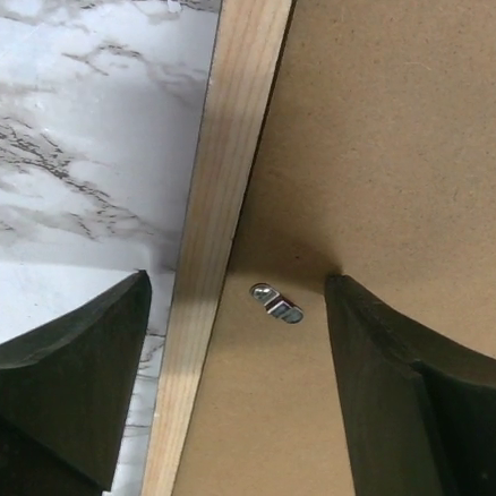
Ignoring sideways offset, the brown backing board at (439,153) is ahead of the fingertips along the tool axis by 0.025 metres.
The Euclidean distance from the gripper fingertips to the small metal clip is 0.024 metres.
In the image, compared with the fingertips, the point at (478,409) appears lower.
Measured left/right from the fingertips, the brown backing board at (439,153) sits 0.062 metres to the right.
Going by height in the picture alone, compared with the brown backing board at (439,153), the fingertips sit lower.
